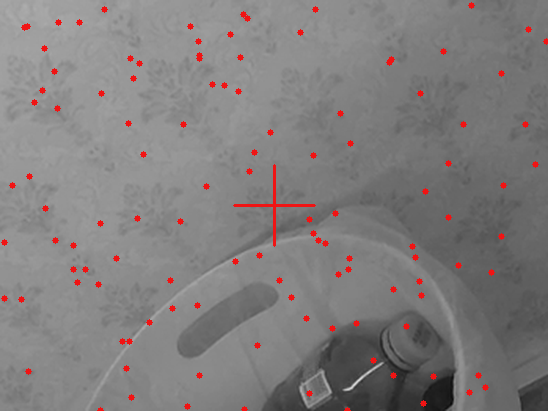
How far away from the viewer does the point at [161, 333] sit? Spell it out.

Eighteen inches.

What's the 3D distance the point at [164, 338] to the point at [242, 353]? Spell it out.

Three inches.

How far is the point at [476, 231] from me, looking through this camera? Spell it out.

Twenty-one inches.

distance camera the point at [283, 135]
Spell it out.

Eighteen inches.

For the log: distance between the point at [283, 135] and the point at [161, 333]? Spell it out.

Seven inches.

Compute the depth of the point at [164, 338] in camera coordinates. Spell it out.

Eighteen inches.

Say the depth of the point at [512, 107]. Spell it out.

Nineteen inches.

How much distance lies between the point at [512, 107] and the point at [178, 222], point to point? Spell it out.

Eleven inches.

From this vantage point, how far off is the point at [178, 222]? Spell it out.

Nineteen inches.

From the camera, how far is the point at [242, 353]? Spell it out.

Nineteen inches.

